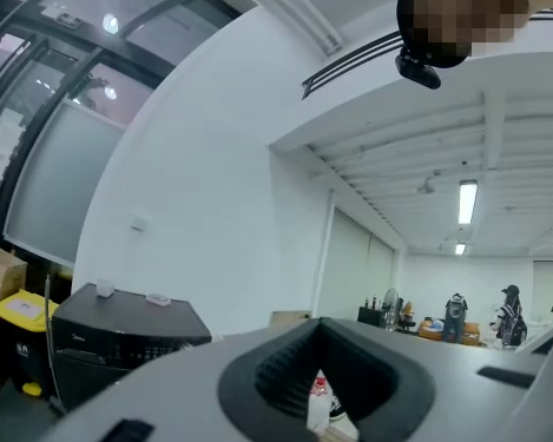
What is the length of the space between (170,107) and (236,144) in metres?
0.632

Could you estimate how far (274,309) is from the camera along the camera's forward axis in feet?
5.624

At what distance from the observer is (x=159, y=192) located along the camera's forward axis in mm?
1222

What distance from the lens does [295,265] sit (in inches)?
75.83

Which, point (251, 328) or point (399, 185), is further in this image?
point (399, 185)

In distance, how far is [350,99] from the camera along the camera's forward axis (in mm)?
1017

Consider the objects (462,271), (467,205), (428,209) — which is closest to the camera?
(467,205)

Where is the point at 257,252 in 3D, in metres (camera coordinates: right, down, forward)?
(-0.180, 0.296, 1.663)

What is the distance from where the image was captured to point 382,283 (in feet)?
12.305

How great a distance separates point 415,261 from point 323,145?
4773mm

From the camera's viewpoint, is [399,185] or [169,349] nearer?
[169,349]

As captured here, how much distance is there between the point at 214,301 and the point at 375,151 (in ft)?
7.028

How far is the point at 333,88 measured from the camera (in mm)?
1213

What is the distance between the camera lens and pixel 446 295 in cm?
325.5

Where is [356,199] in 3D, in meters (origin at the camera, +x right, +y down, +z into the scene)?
(1.283, -0.363, 2.666)

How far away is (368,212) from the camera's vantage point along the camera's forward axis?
9.571 ft

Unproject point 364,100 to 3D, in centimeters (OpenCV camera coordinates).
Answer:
(55.5, -83.6, 98.3)

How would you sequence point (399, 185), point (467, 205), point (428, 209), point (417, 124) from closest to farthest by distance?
1. point (417, 124)
2. point (467, 205)
3. point (399, 185)
4. point (428, 209)

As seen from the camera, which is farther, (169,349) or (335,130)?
(335,130)

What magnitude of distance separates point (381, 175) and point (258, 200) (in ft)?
5.220

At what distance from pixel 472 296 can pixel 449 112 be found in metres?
5.183

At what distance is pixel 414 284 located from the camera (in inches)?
157.26

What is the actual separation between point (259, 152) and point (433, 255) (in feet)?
17.929
